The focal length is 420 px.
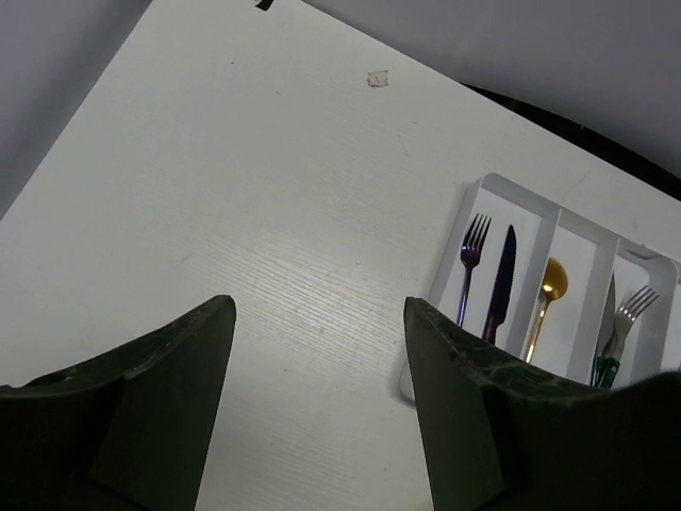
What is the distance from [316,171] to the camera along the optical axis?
1.518 feet

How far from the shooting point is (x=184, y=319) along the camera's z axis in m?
0.12

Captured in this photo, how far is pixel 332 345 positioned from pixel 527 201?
284 millimetres

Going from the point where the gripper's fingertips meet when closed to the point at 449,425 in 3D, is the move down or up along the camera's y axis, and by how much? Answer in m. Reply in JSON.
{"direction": "down", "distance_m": 0.020}

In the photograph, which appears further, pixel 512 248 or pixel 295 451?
pixel 512 248

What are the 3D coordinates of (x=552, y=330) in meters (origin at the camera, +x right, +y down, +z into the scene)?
(0.252, 0.081, 0.474)

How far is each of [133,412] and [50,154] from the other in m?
0.43

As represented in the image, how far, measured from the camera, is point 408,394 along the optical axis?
425 millimetres

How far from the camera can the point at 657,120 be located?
1.601 ft

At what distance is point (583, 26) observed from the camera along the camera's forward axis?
1.368 feet

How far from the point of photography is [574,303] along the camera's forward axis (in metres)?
0.49

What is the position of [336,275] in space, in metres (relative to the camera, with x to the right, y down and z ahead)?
(0.005, 0.017, 0.443)

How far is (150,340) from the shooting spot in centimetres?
10.1

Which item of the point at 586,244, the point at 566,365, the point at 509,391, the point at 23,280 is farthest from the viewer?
the point at 586,244

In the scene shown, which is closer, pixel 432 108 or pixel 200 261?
pixel 200 261

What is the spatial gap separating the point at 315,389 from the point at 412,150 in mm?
290

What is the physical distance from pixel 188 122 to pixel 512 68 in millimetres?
382

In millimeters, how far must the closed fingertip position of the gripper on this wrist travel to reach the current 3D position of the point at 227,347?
34

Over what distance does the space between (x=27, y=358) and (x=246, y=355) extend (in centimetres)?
19.3

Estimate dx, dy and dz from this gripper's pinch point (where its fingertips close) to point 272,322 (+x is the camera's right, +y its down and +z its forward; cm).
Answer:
(-5.4, 4.6, 27.0)

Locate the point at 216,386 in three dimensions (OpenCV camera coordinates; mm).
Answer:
(-36, 40, 130)

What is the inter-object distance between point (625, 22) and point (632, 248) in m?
0.25

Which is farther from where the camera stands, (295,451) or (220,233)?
(220,233)

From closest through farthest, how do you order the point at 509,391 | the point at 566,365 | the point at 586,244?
the point at 509,391, the point at 566,365, the point at 586,244

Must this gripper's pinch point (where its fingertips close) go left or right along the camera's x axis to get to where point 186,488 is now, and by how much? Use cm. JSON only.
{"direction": "left", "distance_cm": 3.1}

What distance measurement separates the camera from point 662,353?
1.576ft

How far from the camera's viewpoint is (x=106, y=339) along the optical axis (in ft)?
1.27
